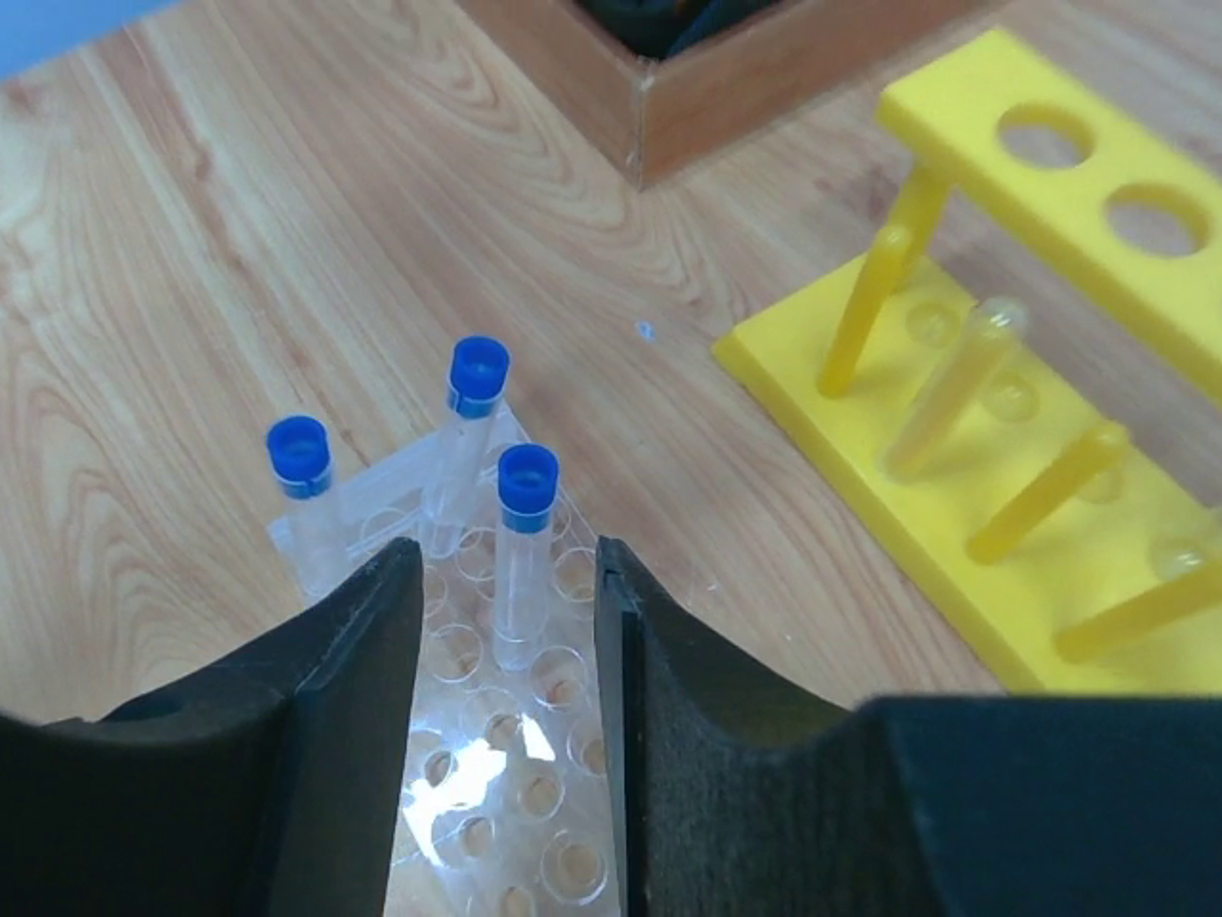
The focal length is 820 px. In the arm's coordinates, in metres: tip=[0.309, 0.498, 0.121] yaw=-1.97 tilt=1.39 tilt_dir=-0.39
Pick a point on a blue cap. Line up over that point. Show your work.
Blue cap: pixel (527, 467)
Going straight down, the gripper lands at: (539, 692)
Error right in the image ≈ 0.003 m
Error up in the image ≈ 0.023 m
Image right, in the arm's axes = (cos(yaw), sin(yaw)) = (cos(-1.97), sin(-1.97)) = (-0.389, -0.921)
Image up, in the arm's axes = (-sin(yaw), cos(yaw)) = (0.921, -0.389)
Move = error right × image right + error up × image up = 0.003 × (-0.389, -0.921) + 0.023 × (0.921, -0.389) = (0.020, -0.012) m
Goal = tip + move = (0.309, 0.498) + (0.020, -0.012) = (0.329, 0.486) m
Distance to move = √(0.020² + (-0.012)²) = 0.023 m
Already lined up (within 0.02 m)? 0.023 ≥ 0.02, so no
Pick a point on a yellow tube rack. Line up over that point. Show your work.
Yellow tube rack: pixel (1016, 543)
Going straight down, the gripper lands at: (539, 692)
Error right in the image ≈ 0.127 m
Error up in the image ≈ 0.029 m
Image right, in the arm's axes = (cos(yaw), sin(yaw)) = (cos(-1.97), sin(-1.97)) = (-0.389, -0.921)
Image up, in the arm's axes = (-sin(yaw), cos(yaw)) = (0.921, -0.389)
Move = error right × image right + error up × image up = 0.127 × (-0.389, -0.921) + 0.029 × (0.921, -0.389) = (-0.023, -0.128) m
Goal = tip + move = (0.309, 0.498) + (-0.023, -0.128) = (0.286, 0.370) m
Distance to move = √((-0.023)² + (-0.128)²) = 0.130 m
Already lined up (within 0.02 m)? 0.130 ≥ 0.02, so no
